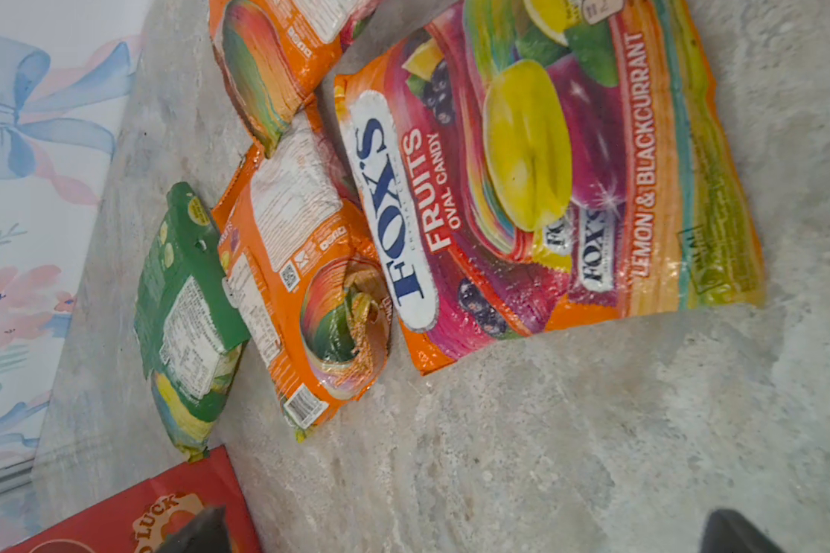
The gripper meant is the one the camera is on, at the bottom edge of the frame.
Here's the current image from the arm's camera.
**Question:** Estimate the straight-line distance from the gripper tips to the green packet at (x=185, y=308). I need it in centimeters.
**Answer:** 30.0

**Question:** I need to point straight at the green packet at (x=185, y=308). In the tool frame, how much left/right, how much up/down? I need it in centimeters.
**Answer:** left by 18.2 and down by 9.2

